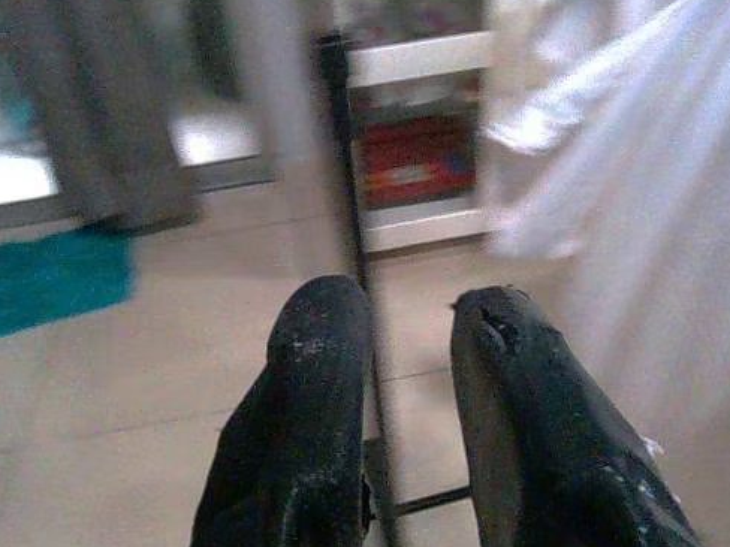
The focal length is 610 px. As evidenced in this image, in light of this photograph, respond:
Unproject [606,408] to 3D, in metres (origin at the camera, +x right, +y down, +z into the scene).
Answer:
(0.026, 0.015, 0.066)

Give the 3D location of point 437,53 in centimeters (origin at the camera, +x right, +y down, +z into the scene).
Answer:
(12.2, -37.1, 101.8)

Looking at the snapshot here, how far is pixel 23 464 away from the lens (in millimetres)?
1002

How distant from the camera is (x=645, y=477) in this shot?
6.0cm

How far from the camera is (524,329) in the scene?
77 millimetres

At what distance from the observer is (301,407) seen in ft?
0.219

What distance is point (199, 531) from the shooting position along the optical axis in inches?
2.39

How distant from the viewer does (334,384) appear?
7.1 centimetres

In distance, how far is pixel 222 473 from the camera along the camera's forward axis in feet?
0.212

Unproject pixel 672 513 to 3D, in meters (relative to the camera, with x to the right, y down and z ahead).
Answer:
(0.030, 0.024, 0.060)

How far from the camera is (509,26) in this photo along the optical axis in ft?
3.328

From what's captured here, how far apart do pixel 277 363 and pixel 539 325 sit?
3.4 centimetres

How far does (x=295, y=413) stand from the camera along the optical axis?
6.6 centimetres
